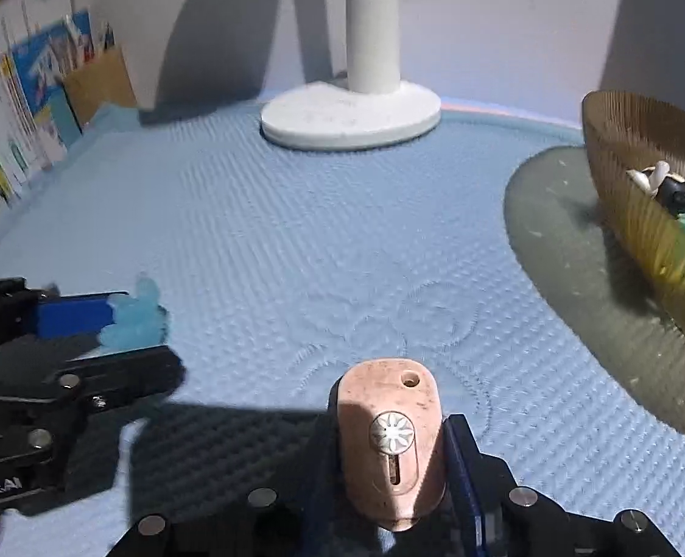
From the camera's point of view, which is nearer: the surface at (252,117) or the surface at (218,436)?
The surface at (218,436)

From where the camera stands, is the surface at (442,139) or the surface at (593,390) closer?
The surface at (593,390)

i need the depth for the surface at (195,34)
37.7 centimeters

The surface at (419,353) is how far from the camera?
14.3 centimeters

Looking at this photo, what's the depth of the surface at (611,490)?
9.1 centimeters

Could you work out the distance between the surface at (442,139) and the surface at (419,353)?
19.1 centimeters

